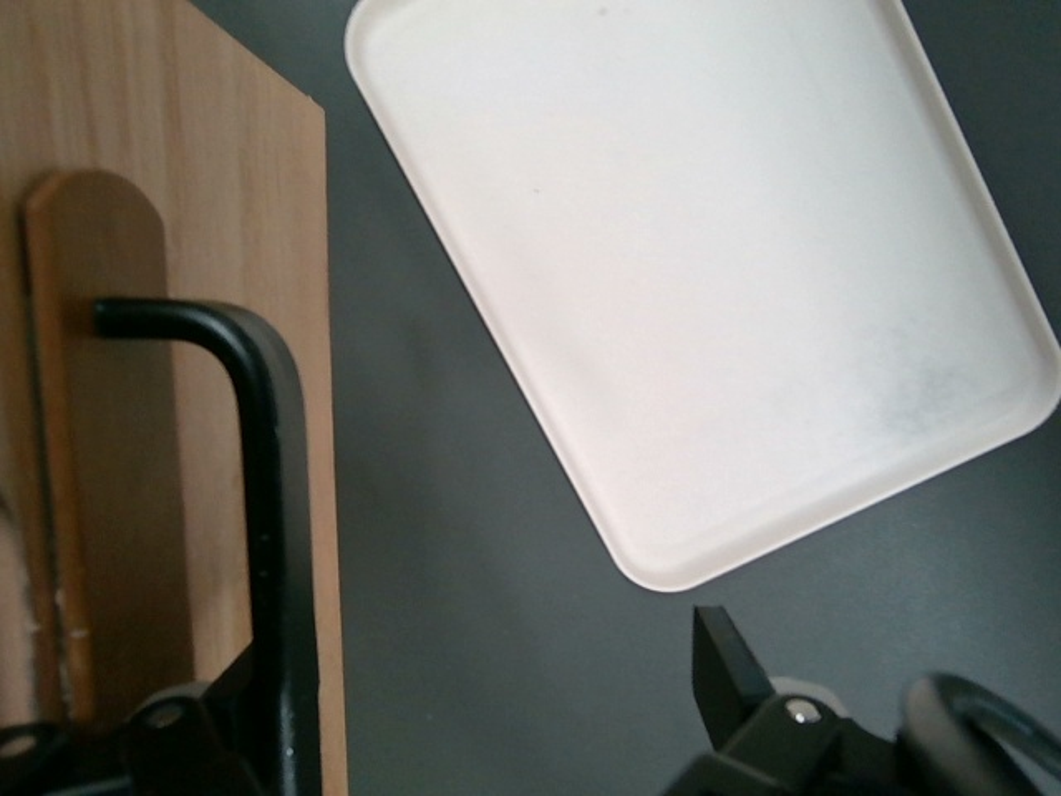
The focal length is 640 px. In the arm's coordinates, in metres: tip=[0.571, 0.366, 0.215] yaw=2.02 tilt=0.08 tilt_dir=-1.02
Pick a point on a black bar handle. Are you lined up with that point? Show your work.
Black bar handle: pixel (267, 498)
Where the gripper would land: (554, 436)
Offset right in the picture ≈ -0.032 m
Offset up in the picture ≈ 0.043 m, after correcting for the viewing angle (in raw pixels, the point is below the landing spot)
Picture right, in the arm's axes = (cos(yaw), sin(yaw)) = (cos(2.02), sin(2.02)) = (-0.434, 0.901)
Picture up, in the arm's axes = (-sin(yaw), cos(yaw)) = (-0.901, -0.434)
Move = offset right * picture right + offset up * picture up = -0.032 * (-0.434, 0.901) + 0.043 * (-0.901, -0.434) = (-0.025, -0.047) m
New position = tip + move = (0.571, 0.366) + (-0.025, -0.047) = (0.546, 0.319) m
Length of the move = sqrt((-0.025)^2 + (-0.047)^2) = 0.053 m
Lined up (within 0.02 m)? 0.053 >= 0.02, so no
